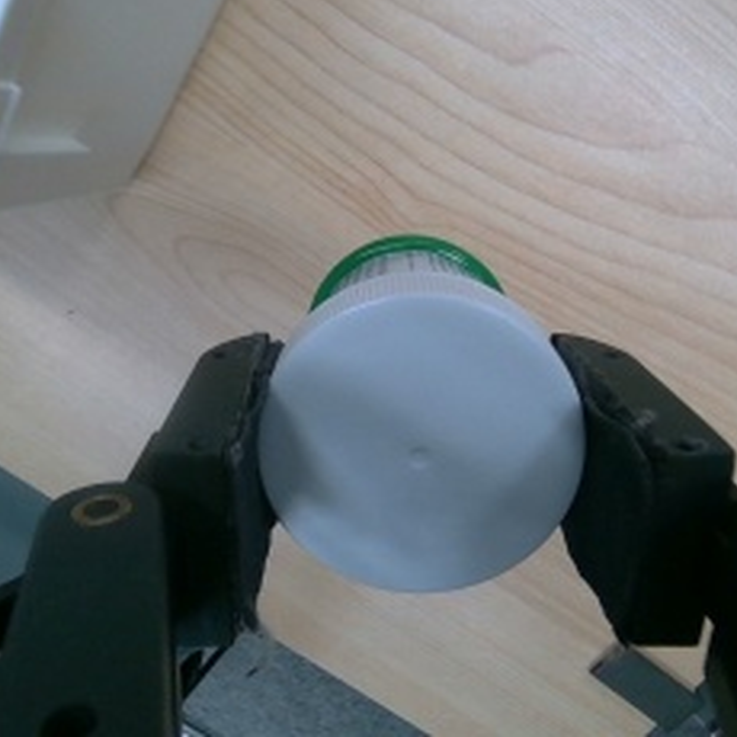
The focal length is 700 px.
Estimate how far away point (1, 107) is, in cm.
13.2
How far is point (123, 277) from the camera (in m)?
0.265
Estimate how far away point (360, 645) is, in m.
0.300
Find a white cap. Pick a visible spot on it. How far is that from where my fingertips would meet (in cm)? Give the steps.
Where the fingertips would meet: pixel (409, 392), depth ≈ 11.2 cm
White cap: pixel (424, 405), depth ≈ 8.5 cm
Forward = object depth - fingertip depth = 8.5 - 11.2 = -2.7 cm
Right of the fingertips ≈ 0.0 cm
Down from the fingertips ≈ 0.0 cm
Total distance = √(forward² + right² + down²) = √((-2.7)² + 0.0² + 0.0²) = 2.7 cm
